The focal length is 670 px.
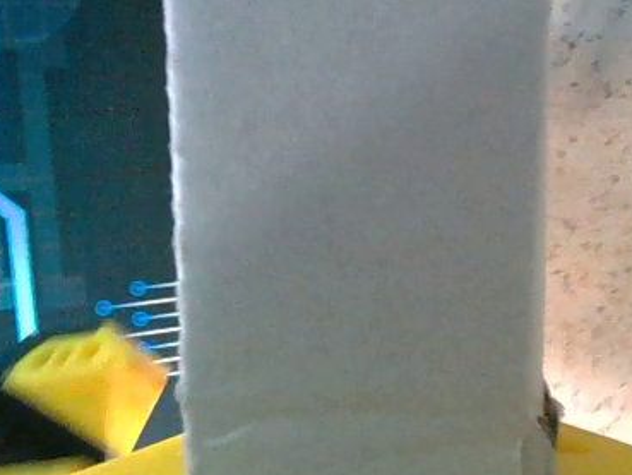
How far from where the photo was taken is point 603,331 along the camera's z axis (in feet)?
0.63

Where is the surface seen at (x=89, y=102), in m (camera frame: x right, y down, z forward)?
(-0.244, -0.147, 0.740)

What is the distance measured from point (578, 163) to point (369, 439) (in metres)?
0.16

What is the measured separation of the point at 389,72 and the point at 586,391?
0.598 ft

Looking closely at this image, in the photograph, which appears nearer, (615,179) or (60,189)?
(615,179)

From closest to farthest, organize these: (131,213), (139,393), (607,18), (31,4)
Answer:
(607,18), (139,393), (31,4), (131,213)

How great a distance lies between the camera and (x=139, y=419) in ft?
0.86

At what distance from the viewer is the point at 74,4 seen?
71.6cm

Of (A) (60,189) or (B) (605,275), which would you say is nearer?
(B) (605,275)

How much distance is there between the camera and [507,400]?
0.05 metres

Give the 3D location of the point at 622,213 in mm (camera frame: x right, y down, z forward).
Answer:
(85, -7, 180)

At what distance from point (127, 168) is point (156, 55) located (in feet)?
0.43

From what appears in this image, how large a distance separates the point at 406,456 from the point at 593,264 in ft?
0.52

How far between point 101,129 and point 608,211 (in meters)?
0.66

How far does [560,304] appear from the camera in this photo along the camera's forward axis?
0.688 feet

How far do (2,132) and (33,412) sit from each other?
0.53 m

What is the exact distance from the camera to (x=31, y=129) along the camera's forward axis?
72.7cm

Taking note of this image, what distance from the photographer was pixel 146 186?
77.7 cm

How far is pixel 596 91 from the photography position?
0.18 m

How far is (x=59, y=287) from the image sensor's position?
0.77m

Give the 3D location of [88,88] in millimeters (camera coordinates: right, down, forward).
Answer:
(-245, -162, 737)

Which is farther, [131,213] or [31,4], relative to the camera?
[131,213]

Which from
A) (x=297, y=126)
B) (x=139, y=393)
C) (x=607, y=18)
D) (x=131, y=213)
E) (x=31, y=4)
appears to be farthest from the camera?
(x=131, y=213)
